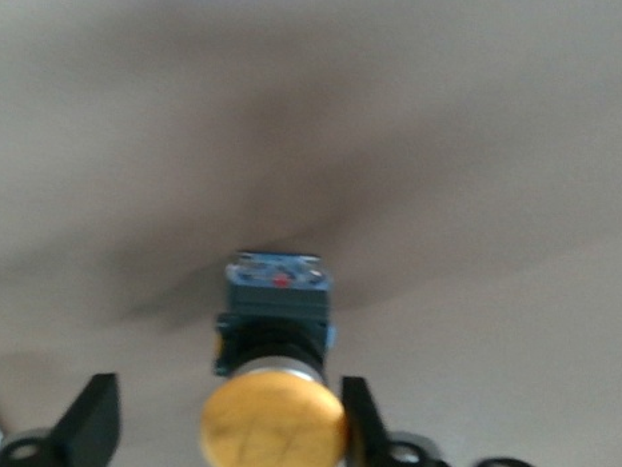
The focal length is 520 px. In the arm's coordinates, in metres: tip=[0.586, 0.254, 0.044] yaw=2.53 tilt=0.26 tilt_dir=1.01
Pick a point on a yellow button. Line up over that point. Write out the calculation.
Yellow button: at (274, 424)
Going straight down, the gripper lands at: (233, 400)
Gap right in the picture ≈ 0.012 m
Gap up in the picture ≈ 0.018 m, ignoring height (the point only appears below the landing spot because of the viewpoint)
Picture right, in the arm's axes = (cos(yaw), sin(yaw)) = (cos(2.53), sin(2.53)) = (-0.819, 0.574)
Picture up, in the arm's axes = (-sin(yaw), cos(yaw)) = (-0.574, -0.819)
Move = gap right × picture right + gap up × picture up = 0.012 × (-0.819, 0.574) + 0.018 × (-0.574, -0.819) = (-0.020, -0.008) m
Target = tip + move = (0.586, 0.254) + (-0.020, -0.008) = (0.566, 0.246) m
Length of the move = √((-0.020)² + (-0.008)²) = 0.022 m
Already lined up (within 0.02 m)? 0.022 ≥ 0.02, so no
